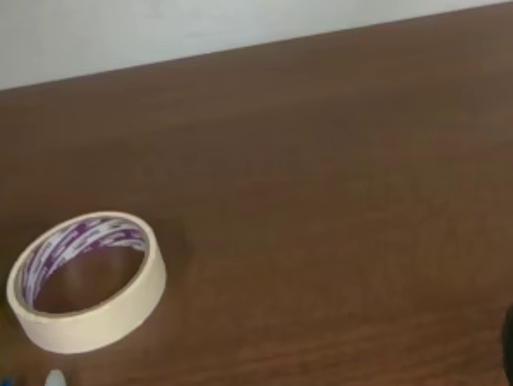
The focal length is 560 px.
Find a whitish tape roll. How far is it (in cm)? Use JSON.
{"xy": [78, 331], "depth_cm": 29.8}
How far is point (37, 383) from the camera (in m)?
0.292
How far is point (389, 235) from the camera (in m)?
0.340
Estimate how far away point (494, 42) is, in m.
0.532
